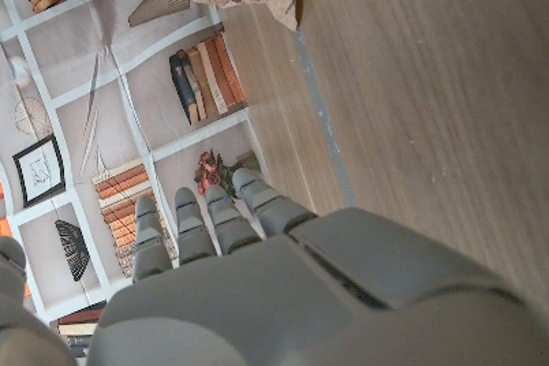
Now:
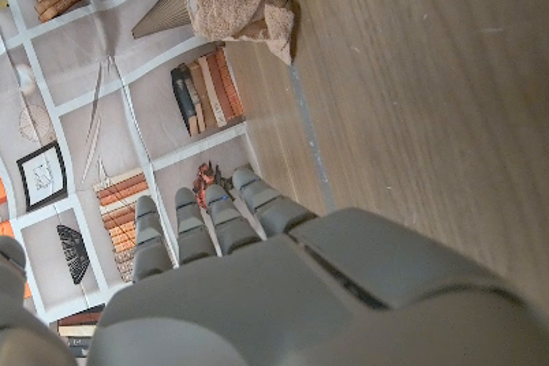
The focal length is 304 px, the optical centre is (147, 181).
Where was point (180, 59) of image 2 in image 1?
[179, 45]
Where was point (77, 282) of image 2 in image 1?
[77, 278]
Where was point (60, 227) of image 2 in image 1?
[59, 222]
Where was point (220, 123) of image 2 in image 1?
[221, 110]
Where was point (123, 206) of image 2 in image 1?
[123, 199]
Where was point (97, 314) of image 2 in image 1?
[98, 312]
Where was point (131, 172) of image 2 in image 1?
[130, 164]
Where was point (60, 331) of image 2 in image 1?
[61, 330]
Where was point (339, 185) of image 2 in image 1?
[353, 153]
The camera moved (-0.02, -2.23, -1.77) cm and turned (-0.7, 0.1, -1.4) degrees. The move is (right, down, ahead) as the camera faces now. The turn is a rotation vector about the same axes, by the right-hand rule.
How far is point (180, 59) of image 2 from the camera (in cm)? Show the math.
Same point in image 1: (179, 45)
Lens distortion: small, but non-square pixels can throw off triangulation
Depth by eye ≈ 56.8 cm
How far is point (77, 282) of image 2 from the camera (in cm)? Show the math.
Same point in image 1: (77, 278)
Lens distortion: small, but non-square pixels can throw off triangulation
Depth by eye ≈ 60.2 cm
